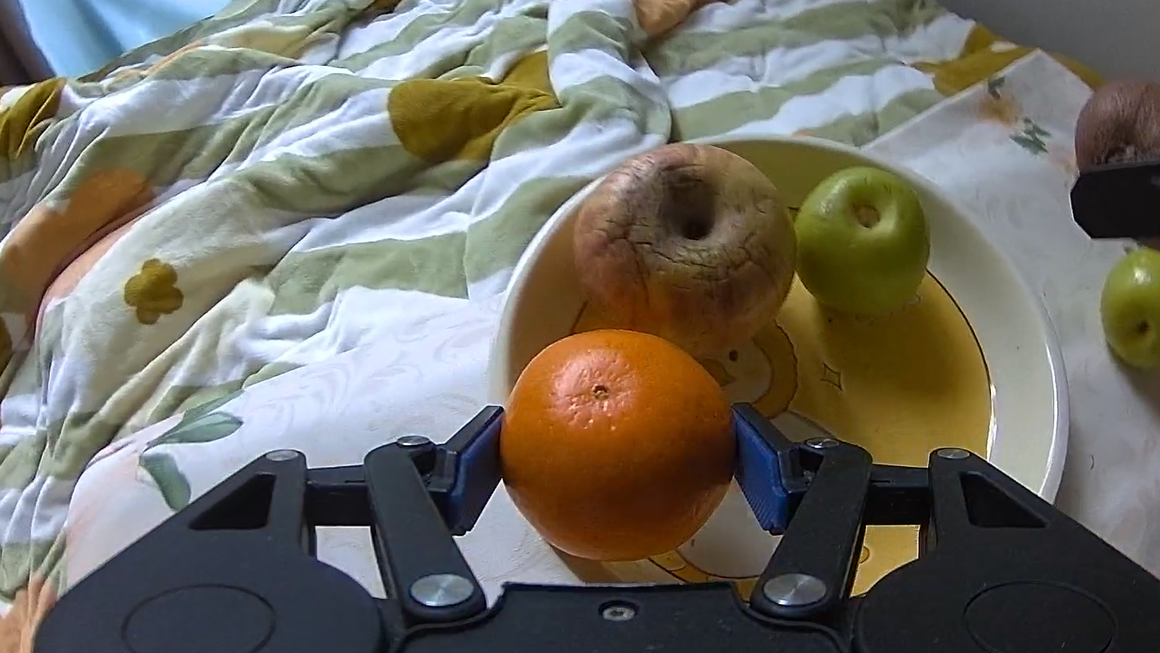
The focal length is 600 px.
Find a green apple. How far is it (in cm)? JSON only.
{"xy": [863, 239], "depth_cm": 18.7}
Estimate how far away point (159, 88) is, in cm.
54.7
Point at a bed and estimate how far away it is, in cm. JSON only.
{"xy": [377, 139], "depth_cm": 53.7}
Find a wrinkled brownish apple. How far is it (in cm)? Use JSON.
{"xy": [688, 244], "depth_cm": 17.5}
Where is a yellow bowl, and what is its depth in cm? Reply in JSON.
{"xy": [1012, 363], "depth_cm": 18.6}
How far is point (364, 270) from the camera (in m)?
0.484
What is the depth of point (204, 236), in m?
0.480
